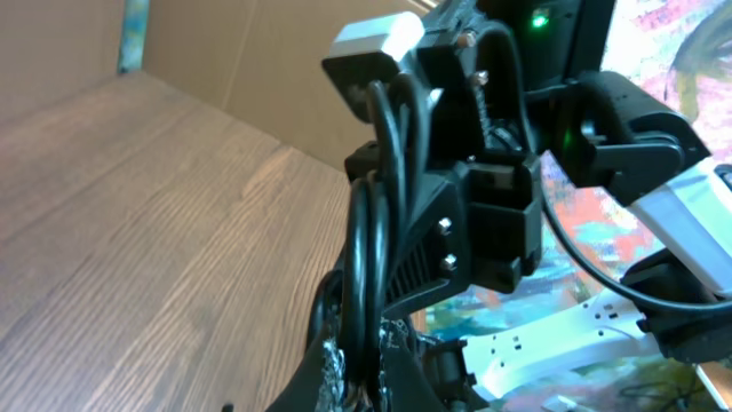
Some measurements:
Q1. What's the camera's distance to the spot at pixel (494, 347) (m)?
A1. Depth: 0.436 metres.

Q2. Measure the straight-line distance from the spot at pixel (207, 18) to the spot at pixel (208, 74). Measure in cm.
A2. Estimated: 12.3 centimetres.

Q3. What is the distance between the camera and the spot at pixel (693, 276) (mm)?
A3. Around 348 millimetres.

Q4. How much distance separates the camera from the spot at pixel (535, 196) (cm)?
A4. The spot at pixel (535, 196) sits about 16.6 centimetres away.

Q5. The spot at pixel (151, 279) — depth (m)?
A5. Depth: 0.528 metres.

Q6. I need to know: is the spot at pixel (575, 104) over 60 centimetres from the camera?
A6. no

